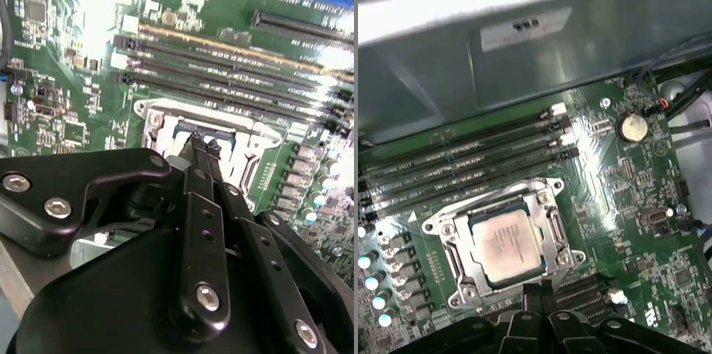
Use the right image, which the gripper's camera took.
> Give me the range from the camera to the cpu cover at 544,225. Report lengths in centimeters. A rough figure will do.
About 20 cm.
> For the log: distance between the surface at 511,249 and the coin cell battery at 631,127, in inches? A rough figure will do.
About 5 in.
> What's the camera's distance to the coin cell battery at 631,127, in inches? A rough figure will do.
About 8 in.
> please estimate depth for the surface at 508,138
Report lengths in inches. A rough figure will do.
About 8 in.
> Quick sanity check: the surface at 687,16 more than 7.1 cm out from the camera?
Yes.
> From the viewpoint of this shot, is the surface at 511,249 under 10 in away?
Yes.
